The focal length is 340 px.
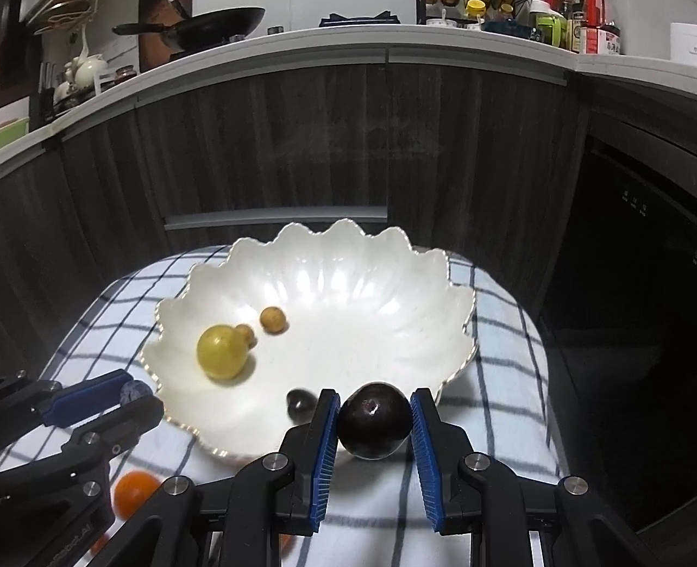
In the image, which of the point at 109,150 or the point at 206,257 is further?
the point at 109,150

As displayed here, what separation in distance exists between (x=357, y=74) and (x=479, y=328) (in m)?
0.514

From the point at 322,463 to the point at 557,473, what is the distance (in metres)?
0.218

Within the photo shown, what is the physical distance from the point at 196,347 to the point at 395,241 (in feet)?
0.753

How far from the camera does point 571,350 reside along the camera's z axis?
586 mm

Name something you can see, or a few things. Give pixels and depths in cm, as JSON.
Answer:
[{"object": "white counter", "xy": [315, 40], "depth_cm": 49.5}, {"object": "dark round plum", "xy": [374, 420], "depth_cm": 9.8}]

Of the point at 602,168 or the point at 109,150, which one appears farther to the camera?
the point at 109,150

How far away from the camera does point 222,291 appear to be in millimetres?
349

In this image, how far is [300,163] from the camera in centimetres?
67.2

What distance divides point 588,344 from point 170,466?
2.234 ft

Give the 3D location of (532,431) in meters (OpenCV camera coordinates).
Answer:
(0.143, 0.115, 0.215)

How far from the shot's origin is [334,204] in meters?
0.720

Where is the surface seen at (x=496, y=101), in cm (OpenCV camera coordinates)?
(27.6, -35.9, 53.2)

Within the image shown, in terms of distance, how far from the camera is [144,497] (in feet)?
0.536

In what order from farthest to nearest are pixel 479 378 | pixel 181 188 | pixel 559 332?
pixel 181 188, pixel 559 332, pixel 479 378

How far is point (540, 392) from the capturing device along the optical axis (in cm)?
25.1

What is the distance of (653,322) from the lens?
1.062 ft

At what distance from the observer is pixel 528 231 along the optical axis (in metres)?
0.681
